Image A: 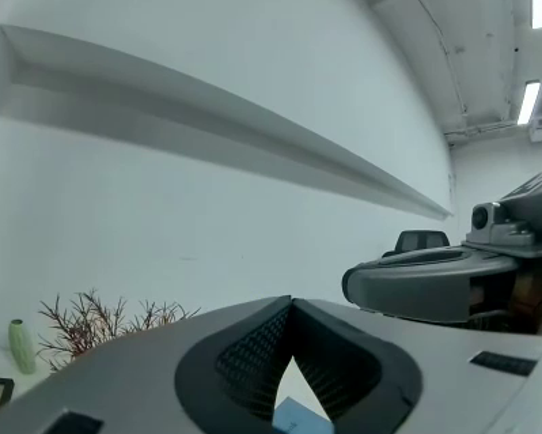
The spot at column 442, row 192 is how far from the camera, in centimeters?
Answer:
235.8 centimetres
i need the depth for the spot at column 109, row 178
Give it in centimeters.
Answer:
43.0 centimetres
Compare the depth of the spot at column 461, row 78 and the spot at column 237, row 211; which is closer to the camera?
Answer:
the spot at column 237, row 211
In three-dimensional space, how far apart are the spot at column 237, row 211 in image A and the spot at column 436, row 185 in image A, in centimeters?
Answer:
258.8 centimetres
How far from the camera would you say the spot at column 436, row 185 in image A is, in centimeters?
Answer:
204.9 centimetres
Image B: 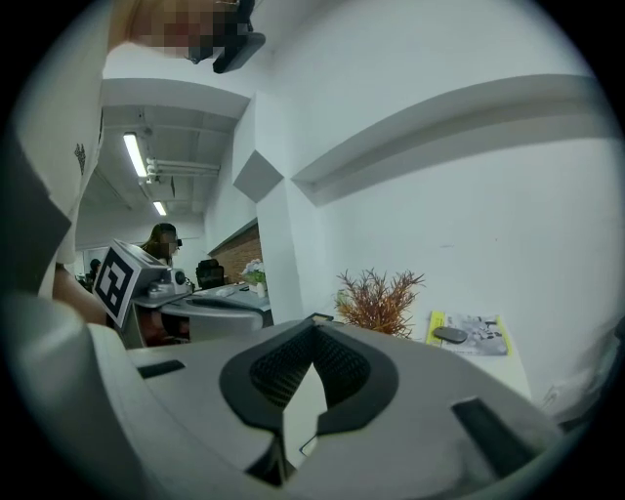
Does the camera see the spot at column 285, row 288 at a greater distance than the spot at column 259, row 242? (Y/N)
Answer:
N
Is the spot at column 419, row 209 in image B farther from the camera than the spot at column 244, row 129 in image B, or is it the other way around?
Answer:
the spot at column 244, row 129 in image B
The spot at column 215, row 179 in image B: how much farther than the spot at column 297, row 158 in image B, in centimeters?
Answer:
182.9 centimetres
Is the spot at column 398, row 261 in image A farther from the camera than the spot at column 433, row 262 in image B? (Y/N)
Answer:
N
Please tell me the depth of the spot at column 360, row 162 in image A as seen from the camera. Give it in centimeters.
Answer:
90.2 centimetres
